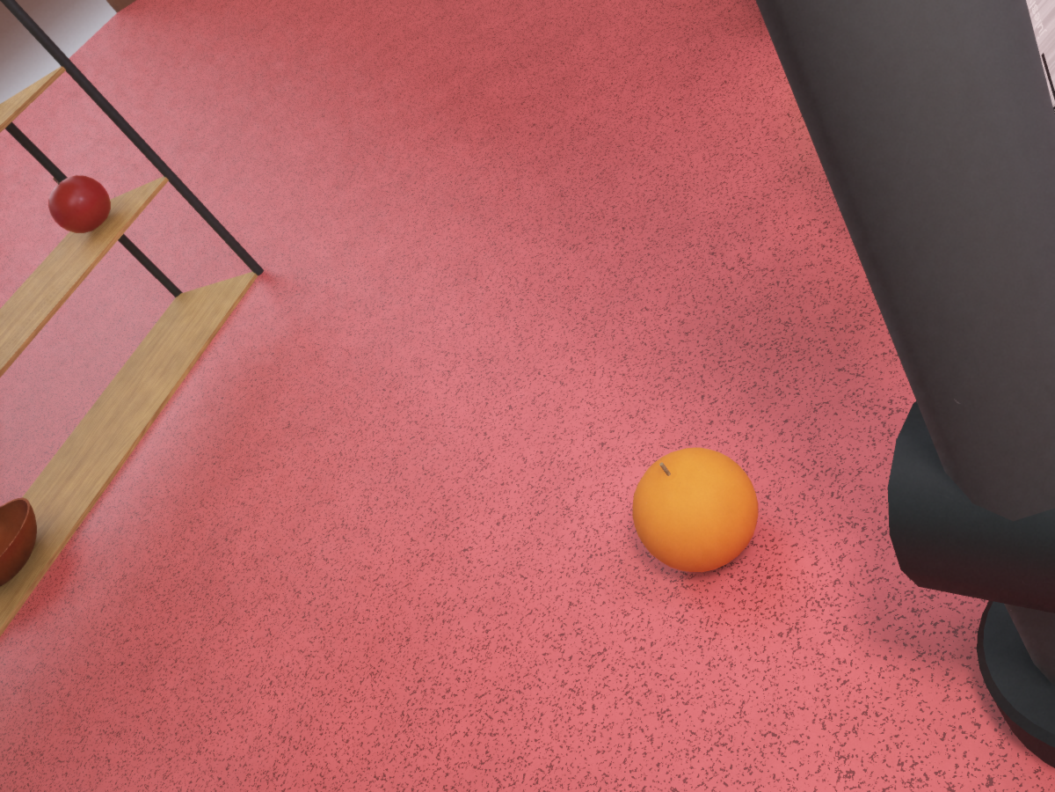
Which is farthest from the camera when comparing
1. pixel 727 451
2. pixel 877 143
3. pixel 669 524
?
pixel 727 451

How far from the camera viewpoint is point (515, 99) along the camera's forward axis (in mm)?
1374

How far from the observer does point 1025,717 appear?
445mm

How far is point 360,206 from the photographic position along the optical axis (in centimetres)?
141.8

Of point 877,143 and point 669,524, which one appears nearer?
point 877,143

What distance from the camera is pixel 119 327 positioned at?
64.60 inches

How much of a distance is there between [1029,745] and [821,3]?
0.358 m

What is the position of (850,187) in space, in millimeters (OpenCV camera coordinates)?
(96, -61, 302)

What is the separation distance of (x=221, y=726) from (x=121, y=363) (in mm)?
855

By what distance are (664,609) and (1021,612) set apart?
0.260 m

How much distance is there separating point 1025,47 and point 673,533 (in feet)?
1.229

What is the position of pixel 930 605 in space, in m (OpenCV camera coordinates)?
(0.215, 0.112, 0.544)

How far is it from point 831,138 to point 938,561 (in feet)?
0.605

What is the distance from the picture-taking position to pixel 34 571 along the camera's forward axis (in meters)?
1.174

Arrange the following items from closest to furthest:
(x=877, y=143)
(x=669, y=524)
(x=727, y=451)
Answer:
(x=877, y=143)
(x=669, y=524)
(x=727, y=451)

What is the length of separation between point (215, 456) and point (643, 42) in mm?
717

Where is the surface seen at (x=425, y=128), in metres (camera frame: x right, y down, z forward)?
(-0.150, -0.390, 1.490)

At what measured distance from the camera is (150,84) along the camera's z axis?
3.116 meters

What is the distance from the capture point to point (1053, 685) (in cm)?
44.7

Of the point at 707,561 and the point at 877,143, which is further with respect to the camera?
the point at 707,561

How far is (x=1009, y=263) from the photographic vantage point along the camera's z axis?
29.9 cm

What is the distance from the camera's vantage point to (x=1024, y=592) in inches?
14.75
